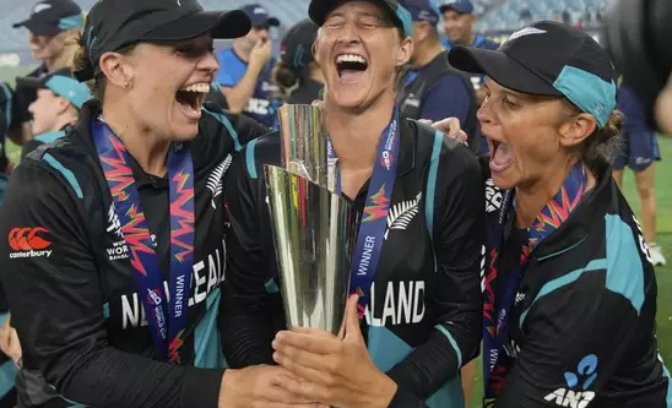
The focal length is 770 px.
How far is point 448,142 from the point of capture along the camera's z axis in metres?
1.98

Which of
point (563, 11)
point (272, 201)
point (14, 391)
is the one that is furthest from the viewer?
point (563, 11)

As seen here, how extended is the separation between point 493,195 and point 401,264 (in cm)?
36

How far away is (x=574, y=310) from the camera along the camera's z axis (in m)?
1.67

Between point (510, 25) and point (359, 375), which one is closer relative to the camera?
point (359, 375)

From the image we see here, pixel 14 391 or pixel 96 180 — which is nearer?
pixel 96 180

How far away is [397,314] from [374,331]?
0.23 feet

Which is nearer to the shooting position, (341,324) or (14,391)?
(341,324)

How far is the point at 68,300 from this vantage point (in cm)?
170

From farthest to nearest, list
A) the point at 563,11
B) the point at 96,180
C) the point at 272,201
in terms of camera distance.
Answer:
the point at 563,11 → the point at 96,180 → the point at 272,201

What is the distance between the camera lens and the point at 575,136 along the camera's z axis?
1847 mm

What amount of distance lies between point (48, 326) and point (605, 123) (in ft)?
4.49

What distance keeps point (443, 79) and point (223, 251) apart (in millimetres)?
2774

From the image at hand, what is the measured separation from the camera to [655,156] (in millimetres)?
6404

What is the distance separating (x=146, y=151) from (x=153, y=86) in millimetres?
172

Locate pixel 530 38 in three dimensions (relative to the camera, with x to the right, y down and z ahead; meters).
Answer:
(0.46, -0.39, 1.83)

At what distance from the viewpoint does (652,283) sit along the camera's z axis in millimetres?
1811

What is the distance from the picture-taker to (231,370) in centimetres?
172

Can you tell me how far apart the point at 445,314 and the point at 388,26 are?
728 millimetres

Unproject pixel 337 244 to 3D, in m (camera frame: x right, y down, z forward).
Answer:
(0.00, 0.08, 1.51)

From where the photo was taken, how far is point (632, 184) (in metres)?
9.67

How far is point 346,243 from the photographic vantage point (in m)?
1.54

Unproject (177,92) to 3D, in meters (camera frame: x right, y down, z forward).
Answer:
(-0.39, -0.27, 1.89)
